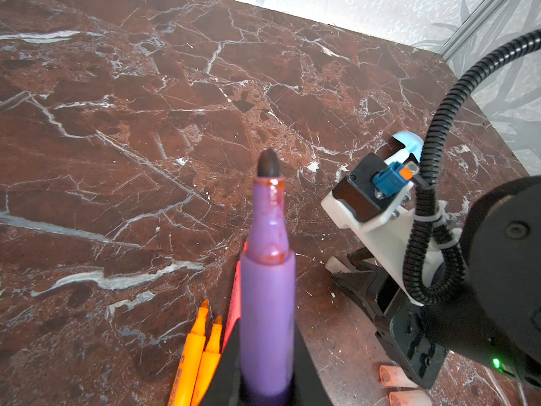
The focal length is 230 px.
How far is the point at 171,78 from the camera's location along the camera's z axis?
0.308m

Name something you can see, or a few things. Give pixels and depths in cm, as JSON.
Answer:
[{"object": "purple pen", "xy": [266, 292], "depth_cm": 5.6}]

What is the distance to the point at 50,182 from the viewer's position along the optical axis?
0.207m

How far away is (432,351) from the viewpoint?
0.164 metres

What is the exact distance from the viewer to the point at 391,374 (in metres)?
0.219

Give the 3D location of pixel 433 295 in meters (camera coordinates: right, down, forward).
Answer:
(0.100, 0.053, 0.141)

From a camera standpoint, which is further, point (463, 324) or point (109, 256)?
point (109, 256)

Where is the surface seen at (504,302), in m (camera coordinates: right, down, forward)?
(0.077, 0.031, 0.076)

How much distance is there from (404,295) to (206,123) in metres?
0.271

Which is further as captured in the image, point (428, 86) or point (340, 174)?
point (428, 86)

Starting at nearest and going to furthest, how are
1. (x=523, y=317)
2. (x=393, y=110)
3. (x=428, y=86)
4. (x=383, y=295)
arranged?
1. (x=523, y=317)
2. (x=383, y=295)
3. (x=393, y=110)
4. (x=428, y=86)

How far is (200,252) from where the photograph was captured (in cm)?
22.3

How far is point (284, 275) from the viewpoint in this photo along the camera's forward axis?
0.057 meters

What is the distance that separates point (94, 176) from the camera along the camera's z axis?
22.2 centimetres

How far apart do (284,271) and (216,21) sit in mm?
472

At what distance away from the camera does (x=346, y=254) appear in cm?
27.5

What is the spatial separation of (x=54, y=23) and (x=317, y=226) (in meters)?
0.413

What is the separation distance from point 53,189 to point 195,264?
144 mm
